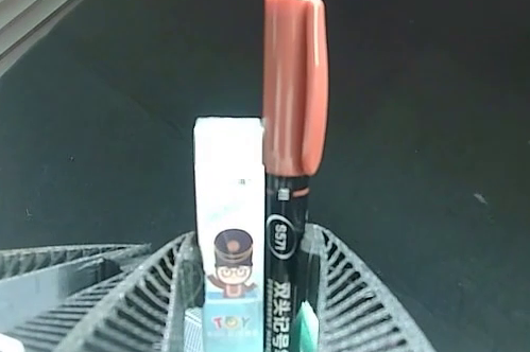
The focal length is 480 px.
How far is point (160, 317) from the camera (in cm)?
10.1
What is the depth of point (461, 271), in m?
0.34
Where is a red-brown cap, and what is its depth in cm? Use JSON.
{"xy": [296, 54], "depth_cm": 11.3}
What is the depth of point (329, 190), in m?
0.40
